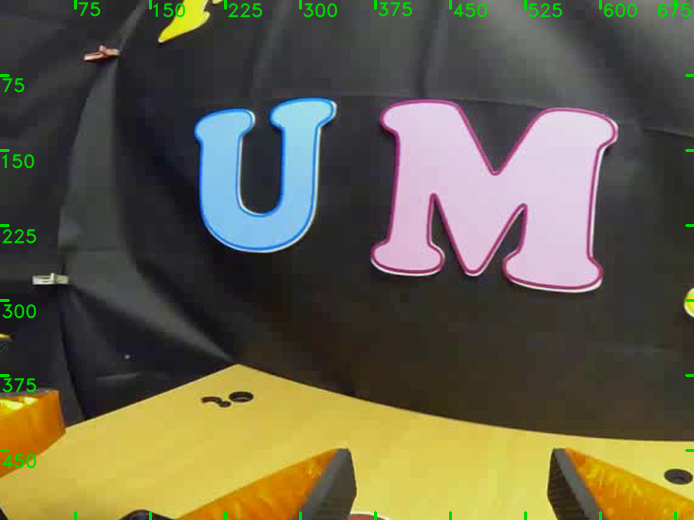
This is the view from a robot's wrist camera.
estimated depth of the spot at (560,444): 53.6 centimeters
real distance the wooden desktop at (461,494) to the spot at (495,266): 39.8 centimeters
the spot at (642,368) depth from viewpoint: 48.2 centimeters
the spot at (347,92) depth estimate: 64.4 centimeters
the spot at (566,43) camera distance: 45.9 centimeters
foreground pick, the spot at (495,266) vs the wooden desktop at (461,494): the wooden desktop at (461,494)
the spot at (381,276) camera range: 67.6 centimeters
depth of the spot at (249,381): 89.7 centimeters
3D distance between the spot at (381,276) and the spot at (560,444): 46.9 centimeters
